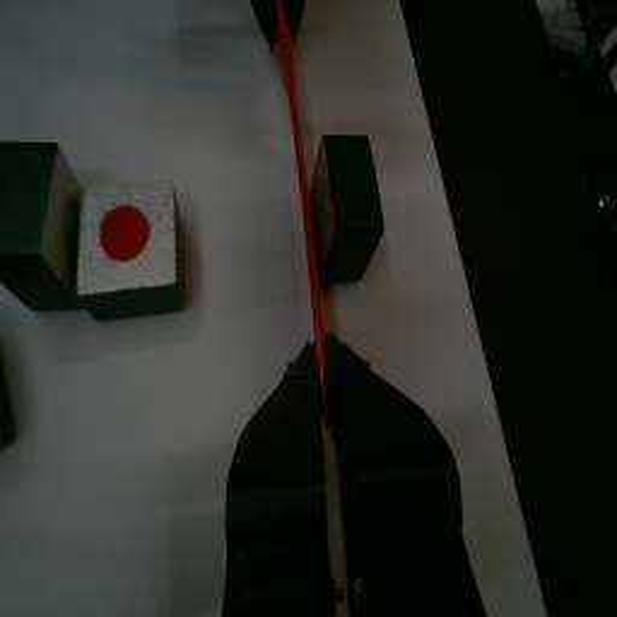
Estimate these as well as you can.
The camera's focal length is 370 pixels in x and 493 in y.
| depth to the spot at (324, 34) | 18 centimeters |
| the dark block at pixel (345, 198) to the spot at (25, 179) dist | 10 centimeters |
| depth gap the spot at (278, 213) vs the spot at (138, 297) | 3 centimeters |
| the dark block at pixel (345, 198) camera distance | 12 centimeters |
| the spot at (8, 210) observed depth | 11 centimeters |
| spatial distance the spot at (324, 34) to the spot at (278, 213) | 8 centimeters |
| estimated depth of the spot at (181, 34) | 17 centimeters |
